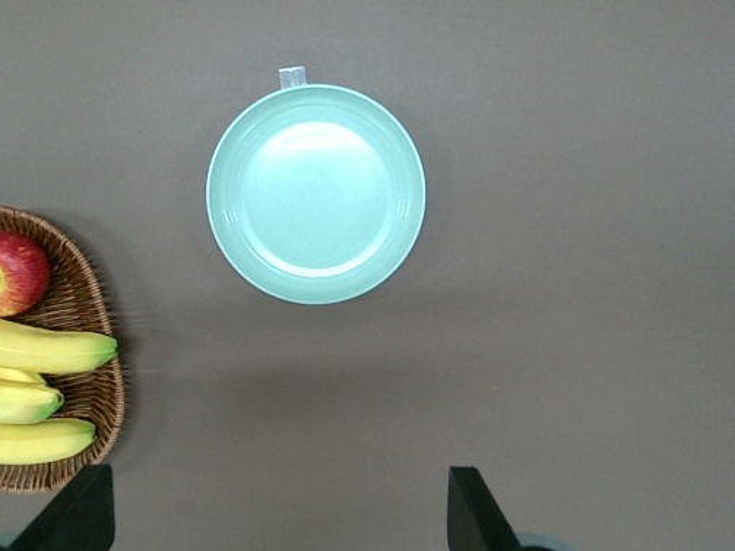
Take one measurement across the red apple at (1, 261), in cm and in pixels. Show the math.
Real size ≈ 7.3 cm
Opposite edges: (1, 231), (1, 316)
Size in the image = 316 − 231 = 85 px
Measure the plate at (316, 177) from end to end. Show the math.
Real size ≈ 19.6 cm
Opposite edges: (315, 85), (315, 303)
Size in the image = 303 − 85 = 218 px
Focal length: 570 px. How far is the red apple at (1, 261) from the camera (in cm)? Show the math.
Distance from the camera = focal length × real size / size in the image = 570 × 7.3 / 85 = 49.0 cm
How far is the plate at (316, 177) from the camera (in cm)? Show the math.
Distance from the camera = focal length × real size / size in the image = 570 × 19.6 / 218 = 51.2 cm
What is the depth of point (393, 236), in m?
0.525
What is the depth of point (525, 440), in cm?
56.4
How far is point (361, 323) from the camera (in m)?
0.550
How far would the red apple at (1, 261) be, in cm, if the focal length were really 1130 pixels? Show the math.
Distance from the camera = focal length × real size / size in the image = 1130 × 7.3 / 85 = 97.0 cm
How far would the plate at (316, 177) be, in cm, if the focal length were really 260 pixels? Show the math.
Distance from the camera = focal length × real size / size in the image = 260 × 19.6 / 218 = 23.4 cm
